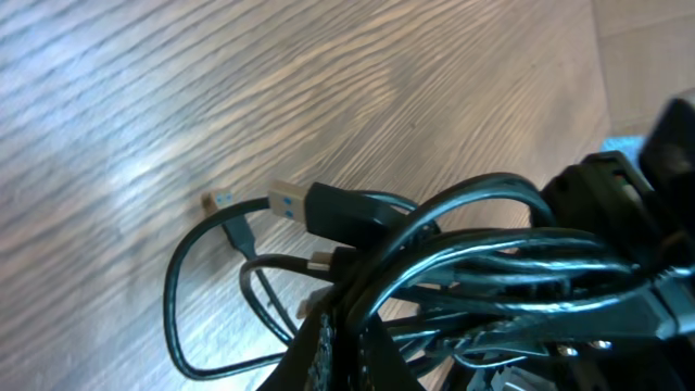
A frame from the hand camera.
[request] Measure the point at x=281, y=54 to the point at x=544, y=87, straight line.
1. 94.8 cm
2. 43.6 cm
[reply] 2.
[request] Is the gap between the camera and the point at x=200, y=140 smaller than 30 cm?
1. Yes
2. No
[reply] 1.
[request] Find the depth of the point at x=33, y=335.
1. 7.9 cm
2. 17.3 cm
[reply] 2.
